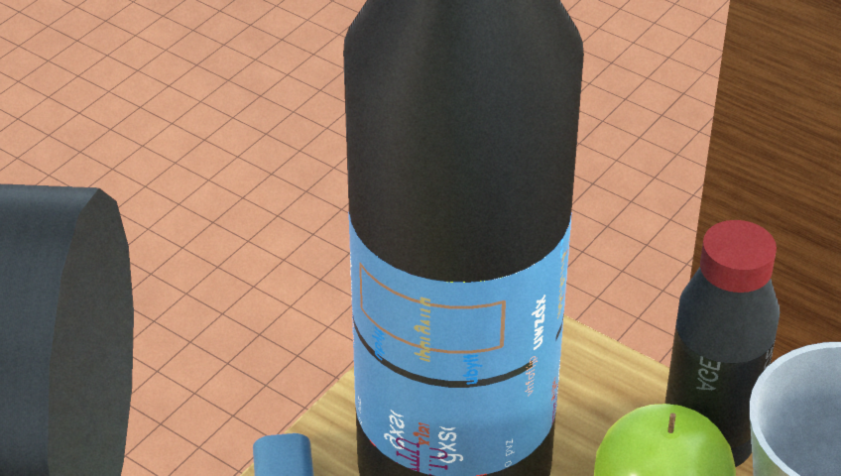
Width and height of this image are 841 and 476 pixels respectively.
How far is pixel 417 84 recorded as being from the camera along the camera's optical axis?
0.634m

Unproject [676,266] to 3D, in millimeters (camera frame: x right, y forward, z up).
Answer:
(318, 2258, -35)

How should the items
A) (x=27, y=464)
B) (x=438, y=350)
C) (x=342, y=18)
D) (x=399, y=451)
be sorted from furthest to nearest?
(x=342, y=18) > (x=399, y=451) > (x=438, y=350) > (x=27, y=464)

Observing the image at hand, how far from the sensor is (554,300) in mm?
724

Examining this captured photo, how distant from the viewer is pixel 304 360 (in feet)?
7.025

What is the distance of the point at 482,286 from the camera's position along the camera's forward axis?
27.13 inches

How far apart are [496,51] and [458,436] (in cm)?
18.9

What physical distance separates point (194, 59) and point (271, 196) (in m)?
0.316

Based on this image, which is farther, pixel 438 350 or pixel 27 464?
pixel 438 350

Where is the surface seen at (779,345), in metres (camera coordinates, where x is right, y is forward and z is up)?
(0.248, 1.258, -0.074)

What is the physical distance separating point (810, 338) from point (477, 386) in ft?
1.845

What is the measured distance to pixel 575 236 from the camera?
2.297 m

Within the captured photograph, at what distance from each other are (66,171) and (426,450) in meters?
1.706

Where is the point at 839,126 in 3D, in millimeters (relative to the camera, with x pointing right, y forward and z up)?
(257, 1115, 68)

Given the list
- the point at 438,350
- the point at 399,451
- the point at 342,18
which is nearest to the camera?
the point at 438,350

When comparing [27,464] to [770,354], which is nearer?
[27,464]

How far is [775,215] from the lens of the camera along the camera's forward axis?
119.1cm

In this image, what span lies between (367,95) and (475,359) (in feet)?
0.417

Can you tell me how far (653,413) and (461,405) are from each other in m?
0.092

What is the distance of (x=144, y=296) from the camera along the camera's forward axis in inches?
87.37

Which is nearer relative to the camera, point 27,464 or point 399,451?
point 27,464

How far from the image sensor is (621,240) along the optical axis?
7.520 ft

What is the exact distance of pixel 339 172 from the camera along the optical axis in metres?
2.387
